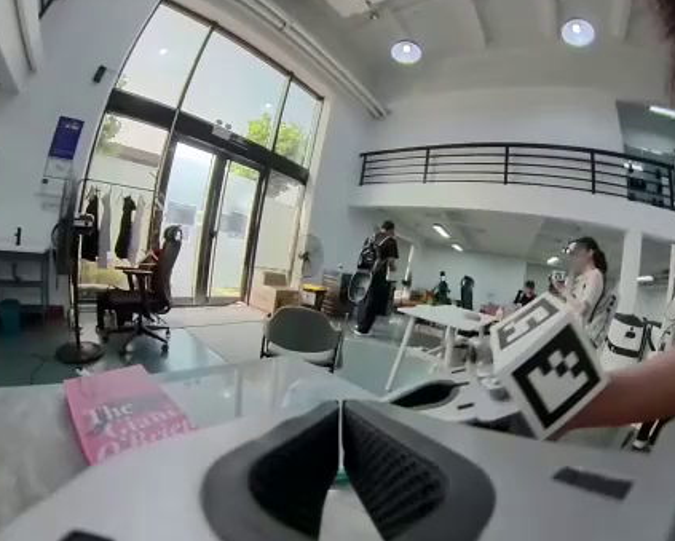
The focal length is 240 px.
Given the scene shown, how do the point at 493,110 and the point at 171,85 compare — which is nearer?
the point at 171,85

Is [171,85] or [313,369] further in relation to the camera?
[171,85]

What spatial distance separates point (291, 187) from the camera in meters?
4.255

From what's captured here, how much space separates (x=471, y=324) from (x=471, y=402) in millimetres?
1822

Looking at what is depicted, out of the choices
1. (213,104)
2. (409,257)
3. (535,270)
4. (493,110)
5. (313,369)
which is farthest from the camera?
(409,257)

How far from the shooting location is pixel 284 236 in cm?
428.8

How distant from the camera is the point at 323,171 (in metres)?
4.377

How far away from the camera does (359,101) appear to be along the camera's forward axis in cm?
471.2

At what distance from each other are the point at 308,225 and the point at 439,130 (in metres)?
3.135

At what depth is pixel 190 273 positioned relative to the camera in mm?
3177

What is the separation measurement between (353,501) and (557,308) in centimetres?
29.1

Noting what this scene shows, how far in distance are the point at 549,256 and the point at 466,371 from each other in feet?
17.933

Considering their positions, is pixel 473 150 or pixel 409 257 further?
pixel 409 257

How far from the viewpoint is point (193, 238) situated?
3.138 meters

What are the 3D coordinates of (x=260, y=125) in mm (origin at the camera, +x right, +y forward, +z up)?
(-1248, 3549, 2400)

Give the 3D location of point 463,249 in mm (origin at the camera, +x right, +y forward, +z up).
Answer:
(2744, 4891, 473)

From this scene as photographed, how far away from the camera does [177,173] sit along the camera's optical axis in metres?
2.804

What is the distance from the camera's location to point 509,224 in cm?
368.8

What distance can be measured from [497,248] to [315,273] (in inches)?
149.30

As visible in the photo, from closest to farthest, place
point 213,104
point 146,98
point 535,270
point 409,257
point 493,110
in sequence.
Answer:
point 146,98, point 213,104, point 493,110, point 535,270, point 409,257

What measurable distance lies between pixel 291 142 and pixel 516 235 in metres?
4.570

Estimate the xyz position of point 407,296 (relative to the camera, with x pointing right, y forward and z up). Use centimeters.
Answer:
(157.1, 522.2, -56.4)

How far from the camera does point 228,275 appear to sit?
3650 millimetres
